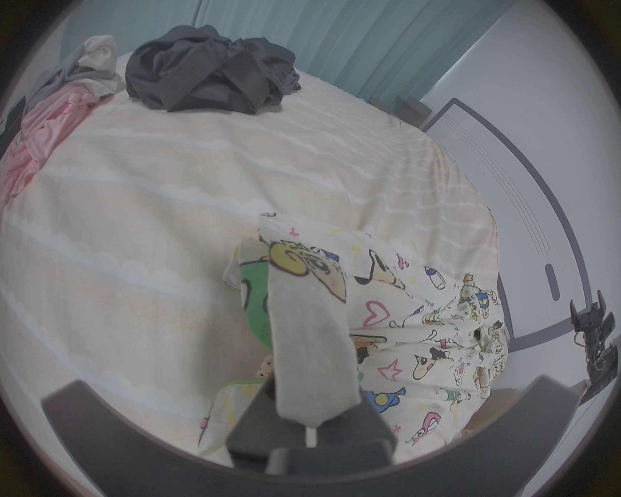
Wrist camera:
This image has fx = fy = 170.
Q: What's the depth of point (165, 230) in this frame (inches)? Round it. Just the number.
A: 4
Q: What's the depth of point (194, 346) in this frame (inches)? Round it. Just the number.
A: 3
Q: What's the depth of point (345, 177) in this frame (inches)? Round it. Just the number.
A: 9
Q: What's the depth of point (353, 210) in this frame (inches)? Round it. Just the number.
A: 8
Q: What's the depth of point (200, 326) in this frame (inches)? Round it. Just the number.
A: 4
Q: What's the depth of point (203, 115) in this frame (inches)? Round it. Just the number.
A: 7
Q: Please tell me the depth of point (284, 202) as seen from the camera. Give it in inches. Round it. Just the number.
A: 6
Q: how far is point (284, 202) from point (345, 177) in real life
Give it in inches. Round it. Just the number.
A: 5
